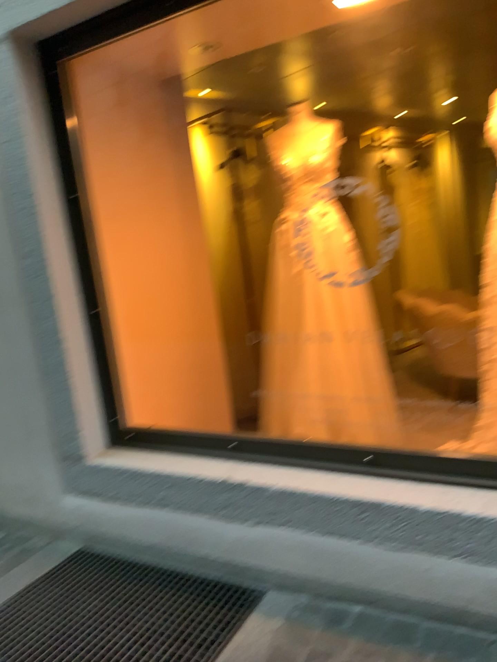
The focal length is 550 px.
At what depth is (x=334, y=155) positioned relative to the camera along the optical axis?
266 centimetres

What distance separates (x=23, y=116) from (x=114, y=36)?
47cm

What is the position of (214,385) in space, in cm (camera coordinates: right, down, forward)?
(-18, 35, 312)

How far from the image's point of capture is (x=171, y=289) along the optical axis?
9.09 ft

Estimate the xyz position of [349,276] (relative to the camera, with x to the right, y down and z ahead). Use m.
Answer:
(0.49, -0.23, 2.65)

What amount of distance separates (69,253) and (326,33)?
6.05 feet

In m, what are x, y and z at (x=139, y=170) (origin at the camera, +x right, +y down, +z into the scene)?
(-0.50, -0.72, 2.59)

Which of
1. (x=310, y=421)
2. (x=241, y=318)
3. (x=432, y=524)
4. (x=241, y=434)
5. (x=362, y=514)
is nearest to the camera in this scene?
(x=432, y=524)

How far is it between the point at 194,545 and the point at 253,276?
2.06m

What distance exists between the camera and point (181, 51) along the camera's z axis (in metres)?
2.32

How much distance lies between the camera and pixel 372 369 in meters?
2.65

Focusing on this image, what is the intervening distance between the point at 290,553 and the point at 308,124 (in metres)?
1.89

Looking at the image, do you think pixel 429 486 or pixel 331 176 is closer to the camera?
pixel 429 486

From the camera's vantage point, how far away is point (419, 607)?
1.65 m

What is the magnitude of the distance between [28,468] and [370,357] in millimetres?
1676

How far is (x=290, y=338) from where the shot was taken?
270 centimetres

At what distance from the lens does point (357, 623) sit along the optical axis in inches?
67.9

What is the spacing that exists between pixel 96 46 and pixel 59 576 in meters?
2.06

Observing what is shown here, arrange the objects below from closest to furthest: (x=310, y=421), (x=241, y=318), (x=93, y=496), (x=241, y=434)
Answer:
(x=310, y=421)
(x=241, y=434)
(x=93, y=496)
(x=241, y=318)

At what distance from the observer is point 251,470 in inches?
76.7

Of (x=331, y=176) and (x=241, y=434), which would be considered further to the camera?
(x=331, y=176)

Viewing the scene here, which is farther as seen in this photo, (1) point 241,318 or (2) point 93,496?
(1) point 241,318

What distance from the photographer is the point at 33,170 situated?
85.9 inches
